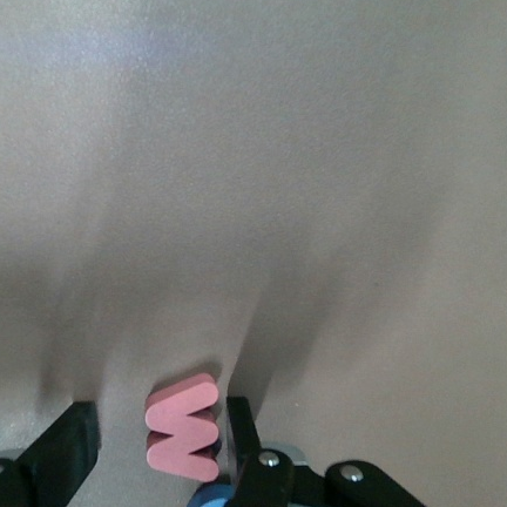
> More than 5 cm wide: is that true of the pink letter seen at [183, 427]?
no
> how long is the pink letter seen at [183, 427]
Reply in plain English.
It's about 3.3 cm long.
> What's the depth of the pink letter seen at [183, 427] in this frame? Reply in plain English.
About 14.8 cm from the camera.
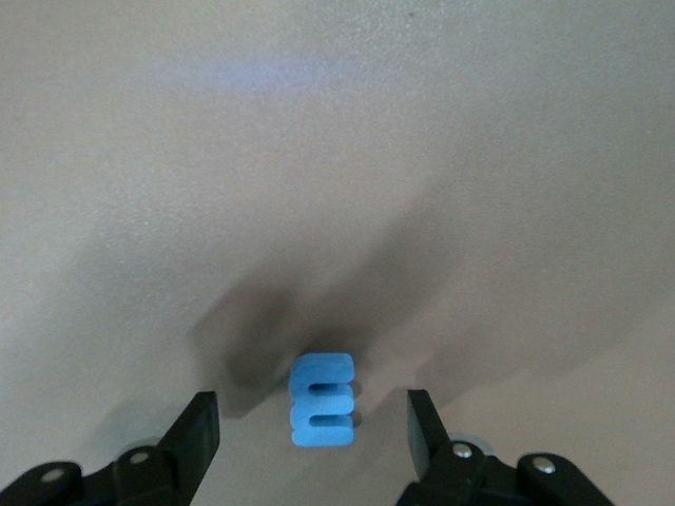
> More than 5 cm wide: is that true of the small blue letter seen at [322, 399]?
no
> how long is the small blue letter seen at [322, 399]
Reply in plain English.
It's about 3.6 cm long.
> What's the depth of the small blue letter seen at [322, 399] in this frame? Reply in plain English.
About 14.9 cm from the camera.
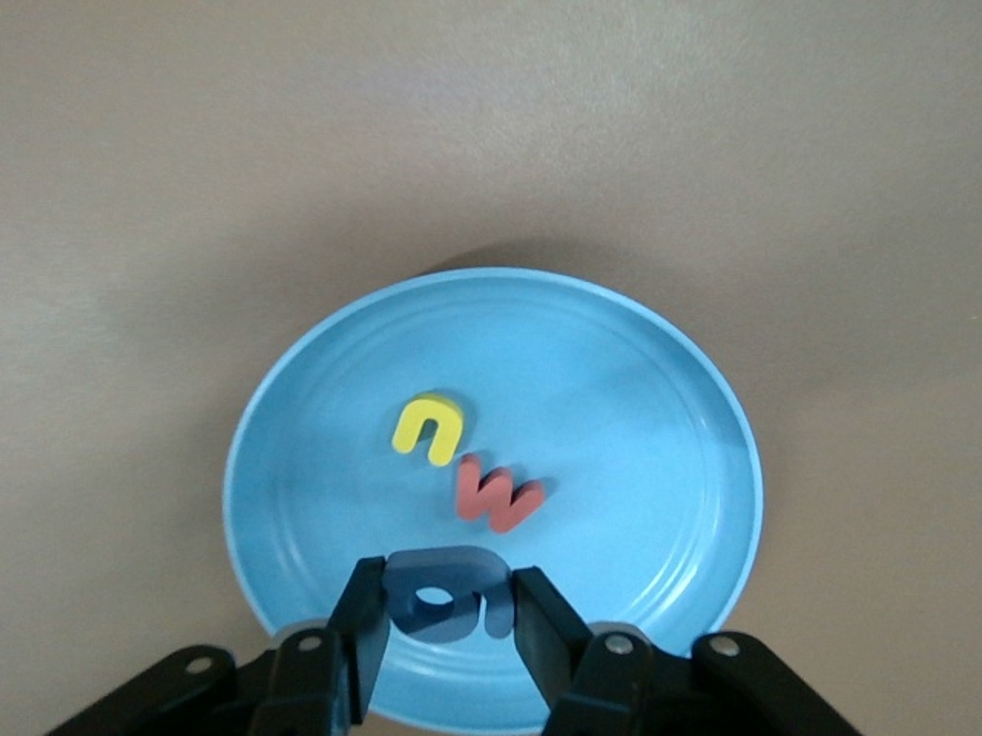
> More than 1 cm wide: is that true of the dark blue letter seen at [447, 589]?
yes
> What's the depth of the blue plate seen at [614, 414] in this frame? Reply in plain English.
About 22.8 cm from the camera.
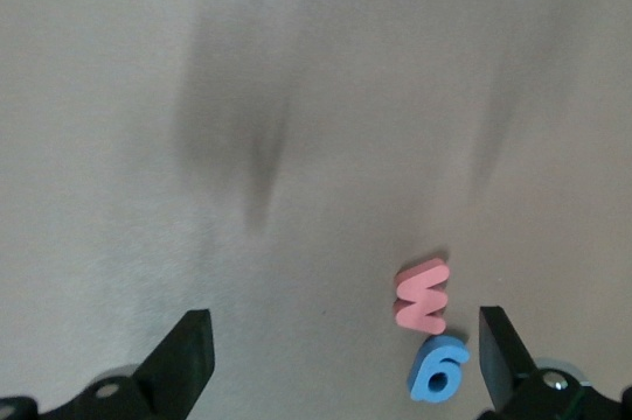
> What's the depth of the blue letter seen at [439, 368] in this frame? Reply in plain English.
About 21.7 cm from the camera.
